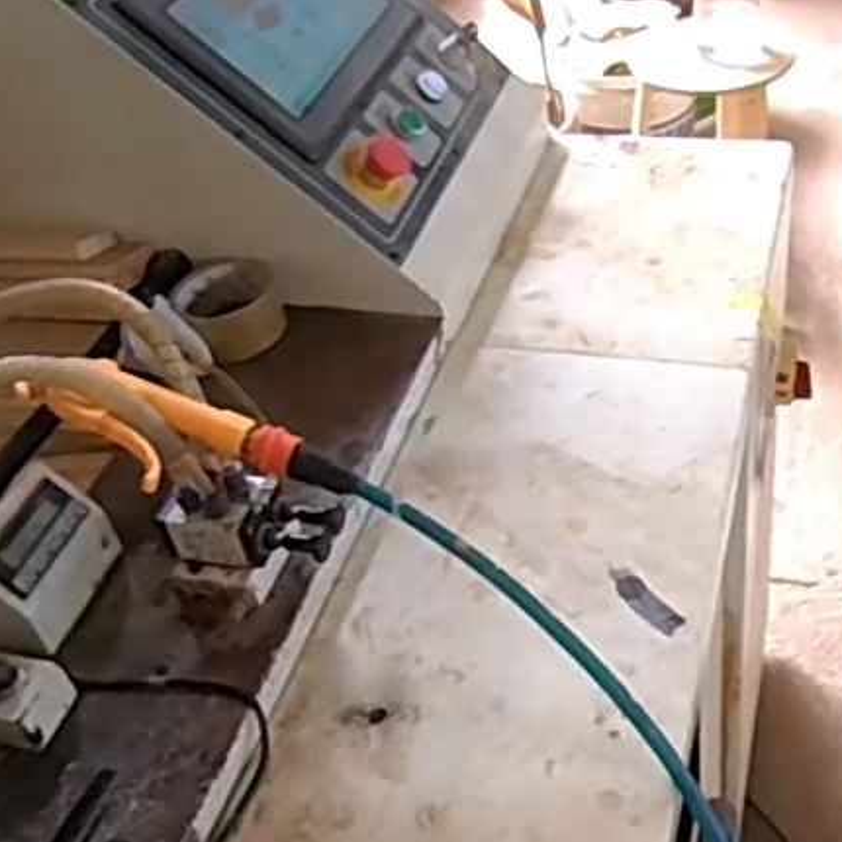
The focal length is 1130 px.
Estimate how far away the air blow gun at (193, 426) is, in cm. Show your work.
Opposite edges: (24, 391), (360, 482)
Real span ≈ 19.8 cm
Apparent span = √((360 - 24)² + (482 - 391)²) = 348 px
Distance = focal length · real span / apparent span = 1130 · 19.8 / 348 = 64.3 cm
